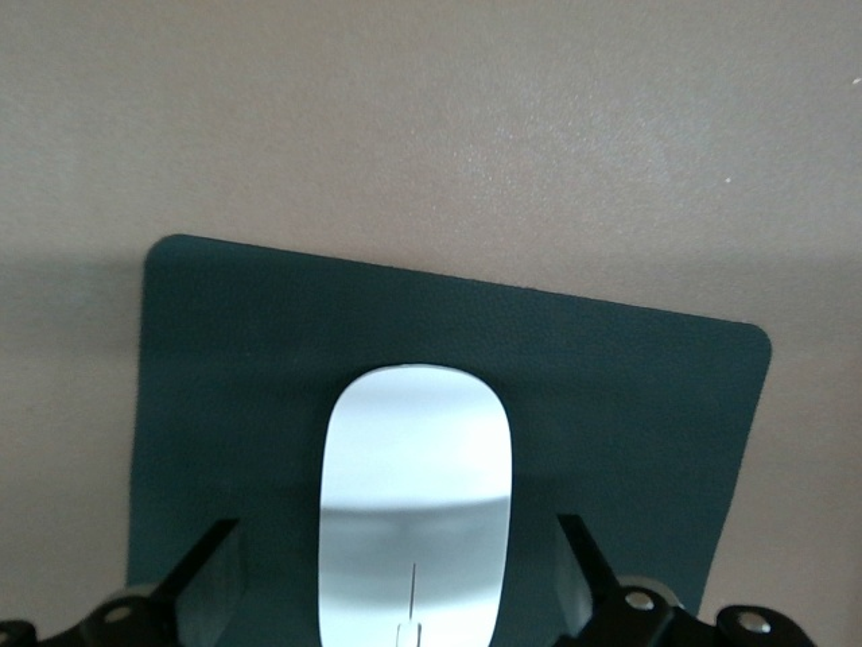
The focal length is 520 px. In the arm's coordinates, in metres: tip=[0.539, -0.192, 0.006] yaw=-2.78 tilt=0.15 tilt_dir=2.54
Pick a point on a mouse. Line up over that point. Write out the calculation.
Mouse: pixel (416, 504)
Going straight down, the gripper lands at: (402, 519)
Offset right in the picture ≈ 0.005 m
Offset up in the picture ≈ 0.005 m
Picture right, in the arm's axes = (cos(yaw), sin(yaw)) = (cos(-2.78), sin(-2.78)) = (-0.935, -0.354)
Picture up, in the arm's axes = (-sin(yaw), cos(yaw)) = (0.354, -0.935)
Move = offset right * picture right + offset up * picture up = 0.005 * (-0.935, -0.354) + 0.005 * (0.354, -0.935) = (-0.003, -0.006) m
New position = tip + move = (0.539, -0.192) + (-0.003, -0.006) = (0.536, -0.198) m
Distance to move = sqrt((-0.003)^2 + (-0.006)^2) = 0.007 m
Lined up before the move (within 0.02 m)? 0.007 < 0.02, so yes
